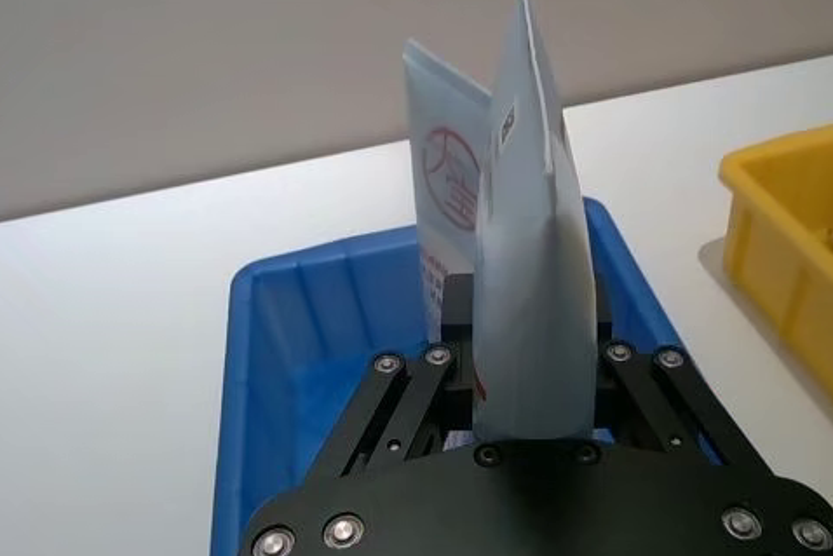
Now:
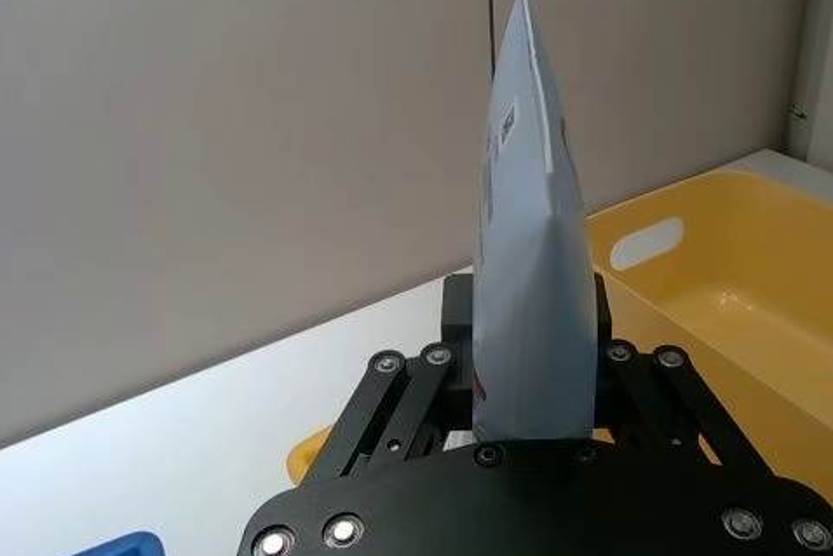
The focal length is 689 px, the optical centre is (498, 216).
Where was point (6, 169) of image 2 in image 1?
out of view
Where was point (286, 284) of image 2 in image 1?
[664, 34]
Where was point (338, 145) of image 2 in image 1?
out of view
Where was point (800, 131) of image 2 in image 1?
out of view
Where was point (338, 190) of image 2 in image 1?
out of view
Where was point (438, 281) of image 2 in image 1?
[806, 65]
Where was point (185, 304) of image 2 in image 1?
[572, 33]
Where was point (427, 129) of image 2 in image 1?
out of view
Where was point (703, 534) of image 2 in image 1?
on the gripper
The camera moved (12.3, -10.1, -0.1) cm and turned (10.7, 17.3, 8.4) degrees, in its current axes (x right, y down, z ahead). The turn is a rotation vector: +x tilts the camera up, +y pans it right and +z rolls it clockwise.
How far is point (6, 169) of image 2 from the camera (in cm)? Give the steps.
Match in image 1: out of view, so can't triangulate
Depth ≈ 40.9 cm
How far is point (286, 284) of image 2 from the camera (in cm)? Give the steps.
Match in image 1: (664, 34)
Lens distortion: small
Corrected for the turn = (664, 34) rotated by (-10.7, -17.3, -8.4) degrees = (434, 163)
Disparity in x = 434 - 286 = 148 px
Pixels from centre = 434 - 498 = -64 px
Depth = (focal length · move right - pixels from centre · move ahead) / disparity = (689 · 12.3 - (-64) · (-0.1)) / 148 = (8474.7 - 6.4) / 148 = 8468.3 / 148 = 57.2 cm
